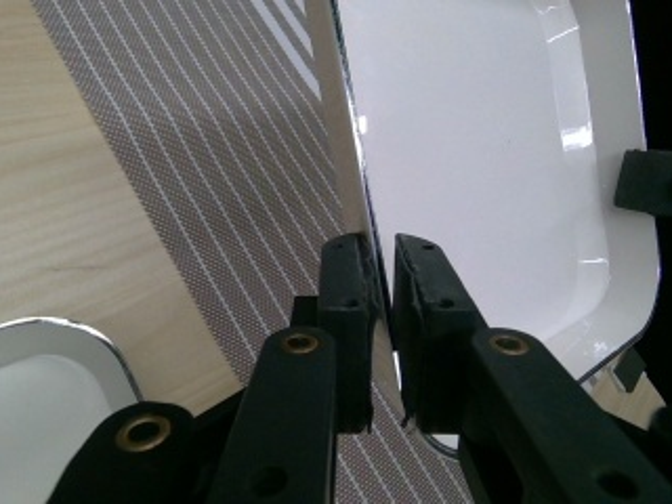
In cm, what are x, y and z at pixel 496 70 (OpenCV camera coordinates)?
(6.1, -6.9, 17.1)

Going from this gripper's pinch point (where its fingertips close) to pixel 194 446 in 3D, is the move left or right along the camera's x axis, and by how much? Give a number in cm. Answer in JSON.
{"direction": "left", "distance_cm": 2.9}

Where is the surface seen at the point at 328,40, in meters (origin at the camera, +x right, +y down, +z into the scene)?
(-0.002, -0.048, 0.104)

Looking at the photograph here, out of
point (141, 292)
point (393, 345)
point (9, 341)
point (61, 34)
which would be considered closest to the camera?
point (393, 345)

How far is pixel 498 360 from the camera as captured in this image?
0.214ft

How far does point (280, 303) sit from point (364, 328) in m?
0.166

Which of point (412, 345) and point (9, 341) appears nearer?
point (412, 345)

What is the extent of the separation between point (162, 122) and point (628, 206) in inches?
9.20

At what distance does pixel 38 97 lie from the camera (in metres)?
0.226

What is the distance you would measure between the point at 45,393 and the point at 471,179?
17.4cm

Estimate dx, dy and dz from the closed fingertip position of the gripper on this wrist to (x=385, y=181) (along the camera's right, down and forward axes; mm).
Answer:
(4, -28, 21)

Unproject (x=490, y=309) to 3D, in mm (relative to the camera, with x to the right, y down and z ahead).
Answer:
(56, 21, 166)

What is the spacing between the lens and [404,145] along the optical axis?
14.1cm

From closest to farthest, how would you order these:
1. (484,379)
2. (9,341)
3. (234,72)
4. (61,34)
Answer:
(484,379) < (9,341) < (61,34) < (234,72)

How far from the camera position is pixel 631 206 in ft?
0.599

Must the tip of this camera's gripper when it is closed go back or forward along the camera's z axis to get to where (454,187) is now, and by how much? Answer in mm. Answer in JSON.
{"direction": "forward", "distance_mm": 43}

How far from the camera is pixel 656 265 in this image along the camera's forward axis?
0.188 metres

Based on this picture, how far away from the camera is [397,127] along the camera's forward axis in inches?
5.52

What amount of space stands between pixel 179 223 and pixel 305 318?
166 mm

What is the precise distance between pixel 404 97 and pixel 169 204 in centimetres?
14.2

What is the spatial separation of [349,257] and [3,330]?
0.435 ft

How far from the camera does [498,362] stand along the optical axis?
0.213 ft

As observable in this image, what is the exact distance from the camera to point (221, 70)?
0.974 feet

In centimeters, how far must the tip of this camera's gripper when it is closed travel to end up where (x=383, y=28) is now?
8.2

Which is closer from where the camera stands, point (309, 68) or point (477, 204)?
point (477, 204)

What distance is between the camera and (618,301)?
19.2 cm

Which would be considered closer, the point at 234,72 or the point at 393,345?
the point at 393,345
